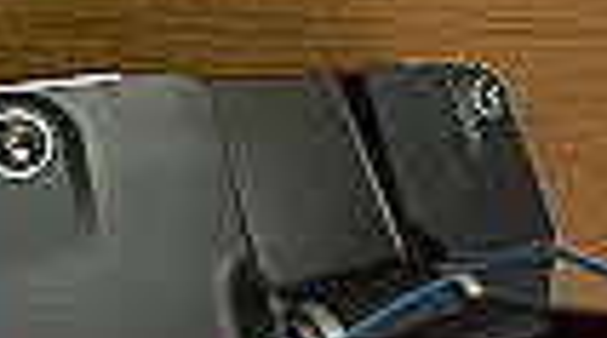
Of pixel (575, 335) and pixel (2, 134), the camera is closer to pixel (575, 335).
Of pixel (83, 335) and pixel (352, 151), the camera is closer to pixel (83, 335).
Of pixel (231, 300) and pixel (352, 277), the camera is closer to pixel (231, 300).
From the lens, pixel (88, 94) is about 48 centimeters away.
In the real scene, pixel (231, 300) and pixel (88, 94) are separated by 23 centimeters, point to point.
